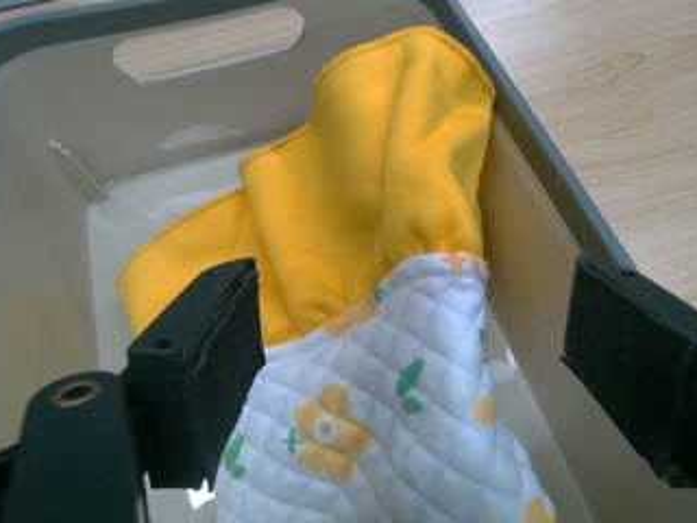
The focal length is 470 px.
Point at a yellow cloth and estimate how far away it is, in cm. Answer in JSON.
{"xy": [353, 201], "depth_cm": 15.3}
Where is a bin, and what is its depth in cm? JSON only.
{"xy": [72, 151], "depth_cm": 21.8}
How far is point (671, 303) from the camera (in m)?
0.077
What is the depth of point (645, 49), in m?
0.304
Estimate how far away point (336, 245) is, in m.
0.169
